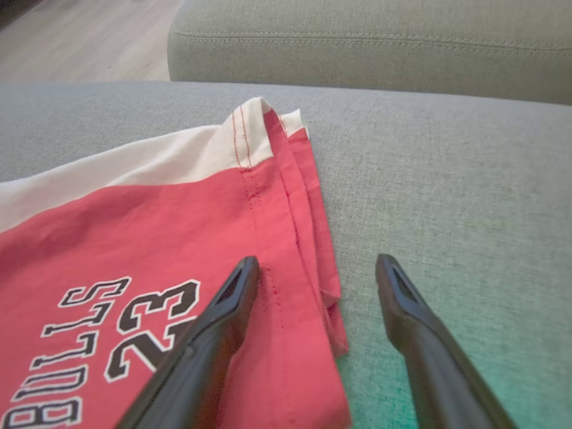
Operator: What's the depth to the point at (540, 357)?
[A] 5.0 inches
[B] 7.5 inches
[C] 2.3 inches
[D] 3.4 inches
Robot: D
Operator: What's the depth to the point at (554, 175)?
[A] 21.5 inches
[B] 13.2 inches
[C] 8.1 inches
[D] 5.0 inches
Robot: D
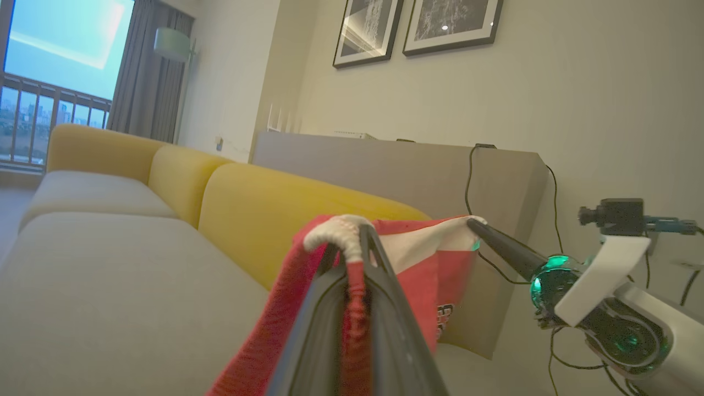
Operator: What's the depth to the grey cabinet at pixel (418, 171)?
[A] 36.0 inches
[B] 21.0 inches
[C] 105.8 inches
[D] 61.7 inches
Robot: A
Operator: What's the depth to the point at (550, 190)?
[A] 33.8 inches
[B] 18.7 inches
[C] 61.4 inches
Robot: A
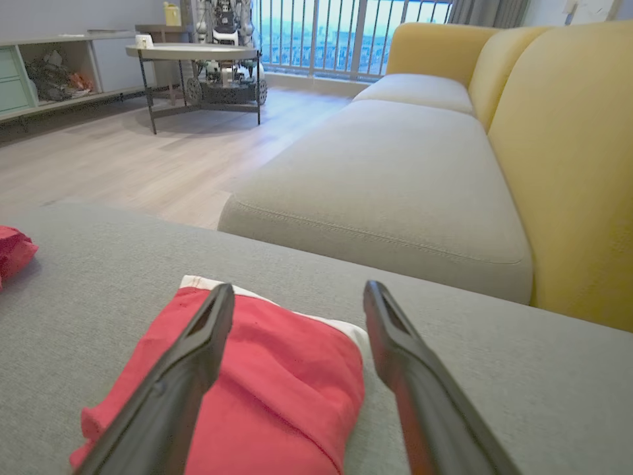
Operator: What's the depth to the point at (10, 397)?
[A] 8.1 inches
[B] 4.5 inches
Robot: A
Operator: What's the depth to the garment at pixel (266, 377)?
[A] 15.2 inches
[B] 7.0 inches
Robot: B
